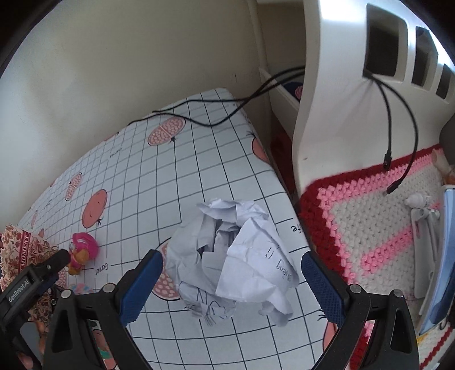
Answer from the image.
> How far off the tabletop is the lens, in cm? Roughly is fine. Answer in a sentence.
The camera is at 15 centimeters.
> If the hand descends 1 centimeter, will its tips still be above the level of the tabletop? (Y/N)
Y
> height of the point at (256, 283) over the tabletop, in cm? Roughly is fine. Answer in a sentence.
Its height is 6 centimeters.
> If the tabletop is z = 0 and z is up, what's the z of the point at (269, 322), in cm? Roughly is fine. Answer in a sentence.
Its height is 0 centimeters.
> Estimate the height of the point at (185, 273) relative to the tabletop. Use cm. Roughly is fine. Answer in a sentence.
It's 6 centimeters up.
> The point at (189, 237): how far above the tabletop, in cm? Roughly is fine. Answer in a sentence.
It's 6 centimeters up.
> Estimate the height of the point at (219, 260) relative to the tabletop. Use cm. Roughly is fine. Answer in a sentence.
It's 6 centimeters up.
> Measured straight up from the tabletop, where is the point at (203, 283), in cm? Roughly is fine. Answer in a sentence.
It's 6 centimeters up.
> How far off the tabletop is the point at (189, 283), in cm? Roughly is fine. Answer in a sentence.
Its height is 6 centimeters.
